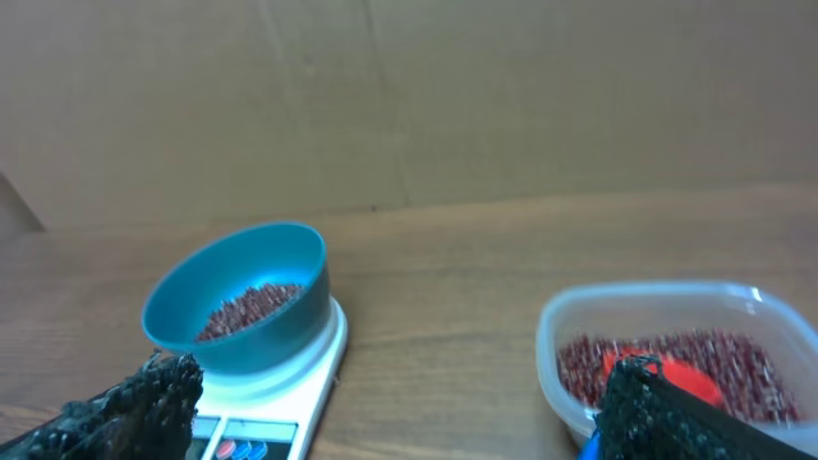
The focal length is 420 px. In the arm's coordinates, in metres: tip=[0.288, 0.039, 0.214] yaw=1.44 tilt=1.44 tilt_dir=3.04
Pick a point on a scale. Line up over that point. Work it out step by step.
Scale: at (260, 408)
Going straight down, the gripper lands: below the image
Offset right in the image ≈ -0.167 m
Offset up in the image ≈ 0.150 m
Image right, in the arm's axes = (cos(yaw), sin(yaw)) = (cos(1.44), sin(1.44)) = (0.130, 0.991)
Image up, in the arm's axes = (-sin(yaw), cos(yaw)) = (-0.991, 0.130)
Move = offset right * image right + offset up * image up = -0.167 * (0.130, 0.991) + 0.150 * (-0.991, 0.130) = (-0.170, -0.146) m
New position = tip + move = (0.288, 0.039) + (-0.170, -0.146) = (0.118, -0.107) m
Distance to move = sqrt((-0.170)^2 + (-0.146)^2) = 0.224 m
Lined up to begin with (within 0.02 m)? 0.224 >= 0.02, so no
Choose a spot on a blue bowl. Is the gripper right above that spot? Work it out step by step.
Blue bowl: at (274, 253)
Going straight down, the gripper lands: below the image
Offset right in the image ≈ -0.180 m
Offset up in the image ≈ 0.305 m
Image right, in the arm's axes = (cos(yaw), sin(yaw)) = (cos(1.44), sin(1.44)) = (0.130, 0.991)
Image up, in the arm's axes = (-sin(yaw), cos(yaw)) = (-0.991, 0.130)
Move = offset right * image right + offset up * image up = -0.180 * (0.130, 0.991) + 0.305 * (-0.991, 0.130) = (-0.326, -0.139) m
New position = tip + move = (0.288, 0.039) + (-0.326, -0.139) = (-0.038, -0.100) m
Distance to move = sqrt((-0.326)^2 + (-0.139)^2) = 0.354 m
Lined up (within 0.02 m)? 0.354 >= 0.02, so no
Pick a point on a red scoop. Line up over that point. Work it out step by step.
Red scoop: at (697, 377)
Going straight down, the gripper lands: below the image
Offset right in the image ≈ 0.160 m
Offset up in the image ≈ 0.118 m
Image right, in the arm's axes = (cos(yaw), sin(yaw)) = (cos(1.44), sin(1.44)) = (0.130, 0.991)
Image up, in the arm's axes = (-sin(yaw), cos(yaw)) = (-0.991, 0.130)
Move = offset right * image right + offset up * image up = 0.160 * (0.130, 0.991) + 0.118 * (-0.991, 0.130) = (-0.096, 0.174) m
New position = tip + move = (0.288, 0.039) + (-0.096, 0.174) = (0.192, 0.213) m
Distance to move = sqrt((-0.096)^2 + 0.174^2) = 0.199 m
Lined up to begin with (within 0.02 m)? 0.199 >= 0.02, so no
